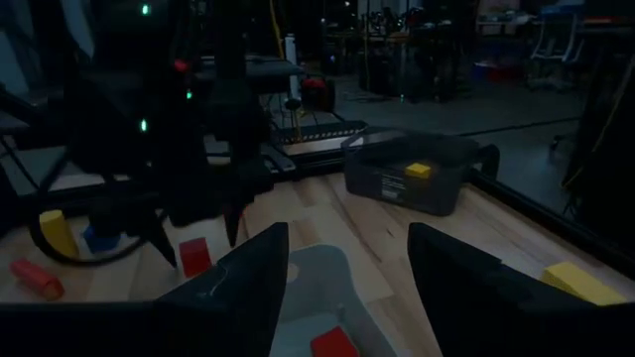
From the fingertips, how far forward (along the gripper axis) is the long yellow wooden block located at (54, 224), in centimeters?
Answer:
24.6 centimeters
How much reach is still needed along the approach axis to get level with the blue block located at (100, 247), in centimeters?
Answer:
26.6 centimeters
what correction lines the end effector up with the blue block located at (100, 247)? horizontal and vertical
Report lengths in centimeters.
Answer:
30.1 centimeters to the left, 17.5 centimeters down
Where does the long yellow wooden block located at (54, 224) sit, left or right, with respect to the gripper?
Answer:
left
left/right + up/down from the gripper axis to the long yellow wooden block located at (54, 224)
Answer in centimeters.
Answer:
33.4 centimeters to the left, 13.1 centimeters down
